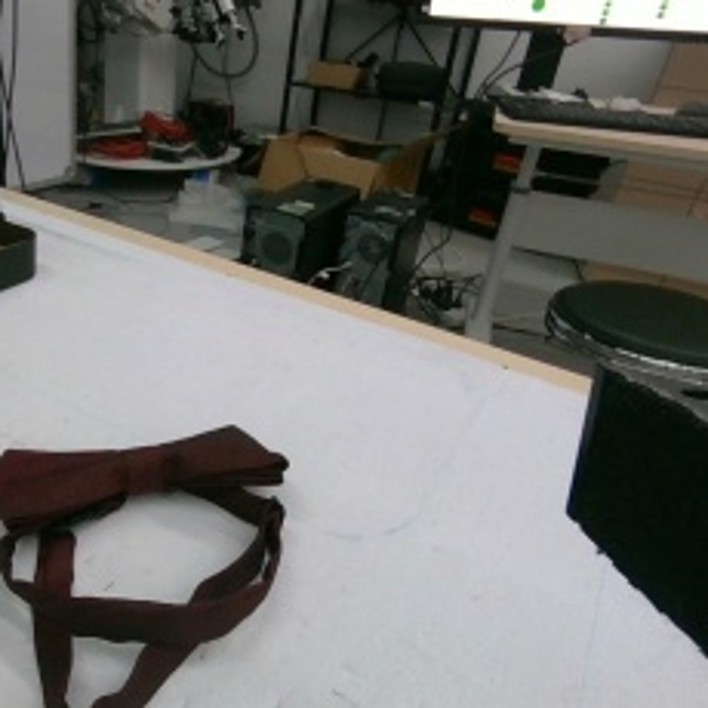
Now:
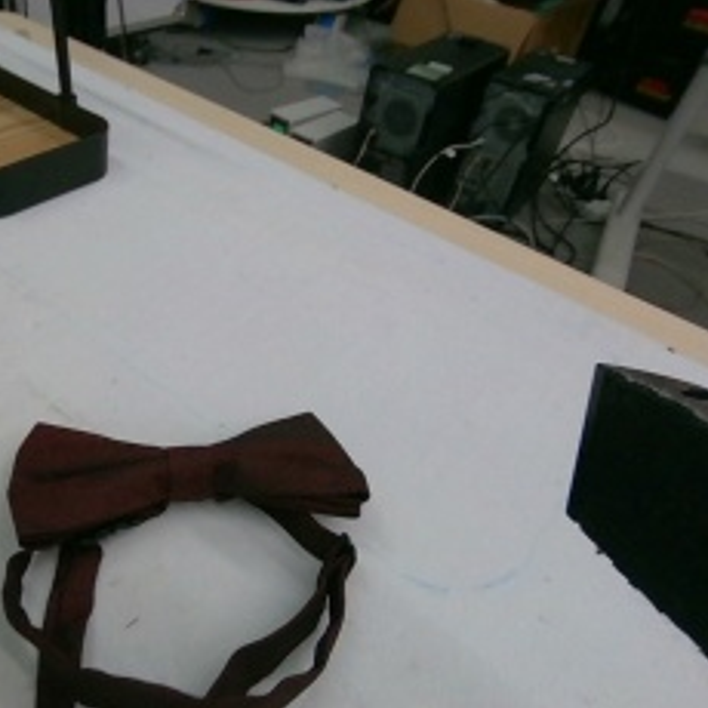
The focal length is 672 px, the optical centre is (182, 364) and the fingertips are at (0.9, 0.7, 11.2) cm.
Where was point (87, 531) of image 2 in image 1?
[63, 516]
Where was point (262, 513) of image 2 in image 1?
[203, 500]
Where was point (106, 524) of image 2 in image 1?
[78, 511]
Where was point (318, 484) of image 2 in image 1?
[247, 462]
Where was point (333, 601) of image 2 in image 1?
[271, 543]
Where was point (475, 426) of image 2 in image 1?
[366, 428]
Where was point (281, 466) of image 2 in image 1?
[215, 454]
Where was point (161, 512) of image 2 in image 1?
[121, 505]
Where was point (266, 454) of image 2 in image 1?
[202, 448]
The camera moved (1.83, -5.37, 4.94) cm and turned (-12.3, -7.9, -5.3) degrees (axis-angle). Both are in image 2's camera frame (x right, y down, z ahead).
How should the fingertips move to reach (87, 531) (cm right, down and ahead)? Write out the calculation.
In image 1: (63, 516)
Lens distortion: small
Corrected for the turn = (63, 516) rotated by (12.3, 7.9, 5.3) degrees = (152, 361)
Parallax in y = 361 - 531 = -170 px
Pixels from centre = 361 - 364 = -3 px
Depth = (focal length * move down - pixels from centre * move ahead) / parallax = (672 * (-5.37) - (-3) * 4.94) / (-170) = (-3608.64 - (-14.82)) / (-170) = -3593.82 / (-170) = 21.1 cm
Right of the camera = (x - centre x) * depth / focal length = (87 - 182) * 21.1 / 672 = -3.0 cm
Down from the camera = (y - centre y) * depth / focal length = (531 - 364) * 21.1 / 672 = 5.2 cm
From the fingertips = (right, down, depth) - fingertips = (-3.0, 5.2, 21.1) - (0.9, 0.7, 11.2) = (-3.9, 4.5, 9.9) cm
Is that point where the fingertips would close? no
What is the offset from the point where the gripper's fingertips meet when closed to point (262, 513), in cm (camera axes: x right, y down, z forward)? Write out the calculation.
In image 1: (203, 500)
Lens distortion: small
Corrected for the turn = (203, 500) rotated by (12.3, 7.9, 5.3) degrees = (290, 360)
Parallax in y = 360 - 513 = -153 px
Pixels from centre = 360 - 364 = -4 px
Depth = (focal length * move down - pixels from centre * move ahead) / parallax = (672 * (-5.37) - (-4) * 4.94) / (-153) = (-3608.64 - (-19.76)) / (-153) = -3588.88 / (-153) = 23.5 cm
Right of the camera = (x - centre x) * depth / focal length = (262 - 182) * 23.5 / 672 = 2.8 cm
Down from the camera = (y - centre y) * depth / focal length = (513 - 364) * 23.5 / 672 = 5.2 cm
From the fingertips = (right, down, depth) - fingertips = (2.8, 5.2, 23.5) - (0.9, 0.7, 11.2) = (1.9, 4.5, 12.3) cm
Is that point where the fingertips would close? no
